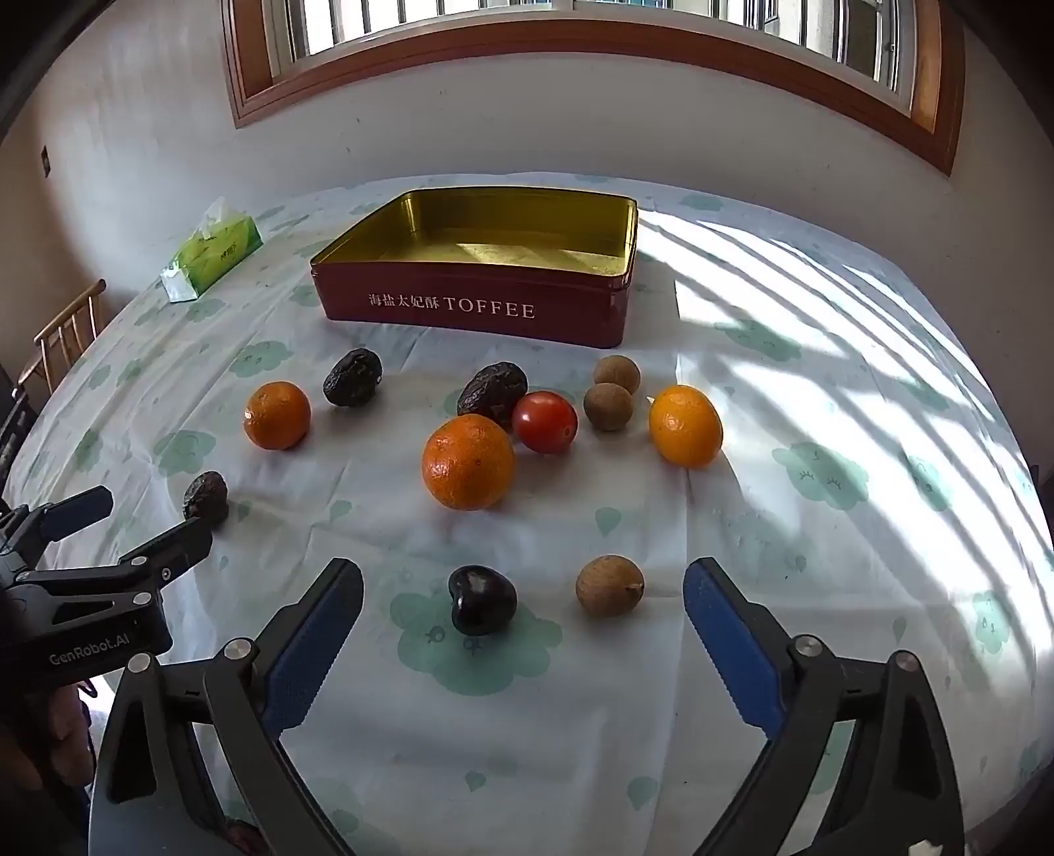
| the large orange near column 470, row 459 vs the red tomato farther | red tomato |
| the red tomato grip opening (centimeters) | 3.0 |
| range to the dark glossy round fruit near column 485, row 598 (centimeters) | 13.8 |
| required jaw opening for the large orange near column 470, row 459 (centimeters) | 3.9 |
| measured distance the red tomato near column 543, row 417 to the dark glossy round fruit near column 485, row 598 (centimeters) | 8.4 |
